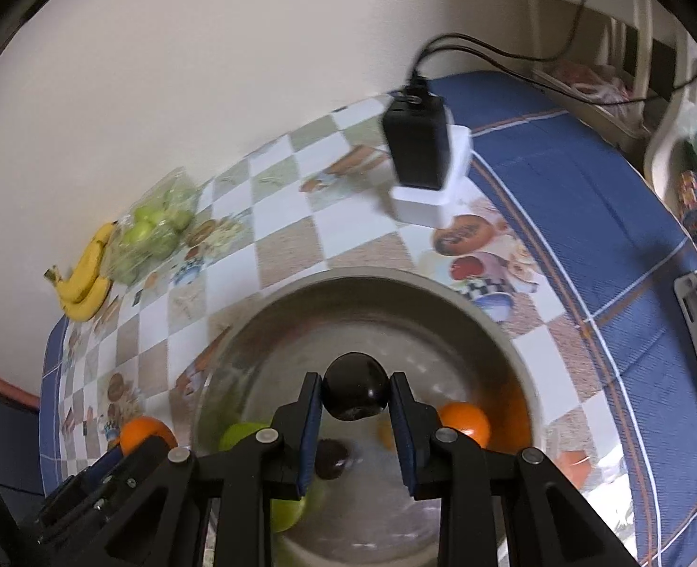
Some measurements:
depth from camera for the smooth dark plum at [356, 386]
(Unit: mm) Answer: ~106 millimetres.
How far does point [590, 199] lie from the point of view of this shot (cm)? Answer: ~18.8 centimetres.
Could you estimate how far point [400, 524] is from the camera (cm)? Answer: ~13.2 centimetres.
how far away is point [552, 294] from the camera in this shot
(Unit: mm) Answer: ~168 millimetres.
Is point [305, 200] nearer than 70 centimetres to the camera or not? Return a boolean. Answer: True
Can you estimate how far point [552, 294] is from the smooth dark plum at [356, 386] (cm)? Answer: ~15.8 centimetres.
